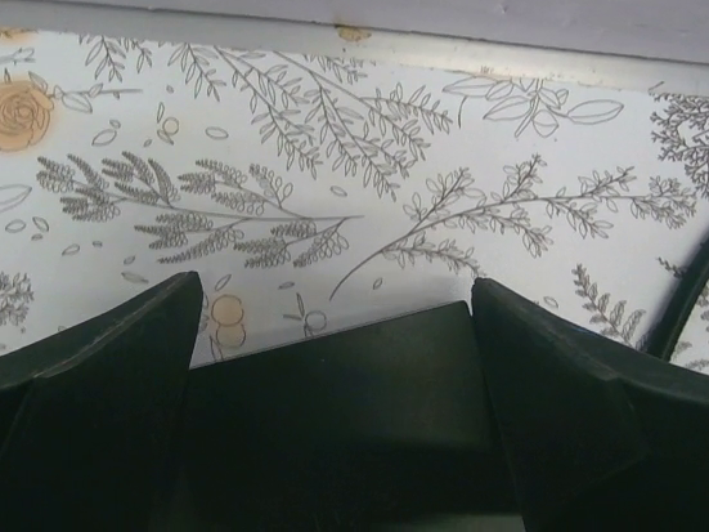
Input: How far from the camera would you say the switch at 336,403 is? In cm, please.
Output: Maybe 14.0 cm.
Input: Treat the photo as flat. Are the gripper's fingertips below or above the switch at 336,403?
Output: In the photo, the gripper's fingertips are above the switch at 336,403.
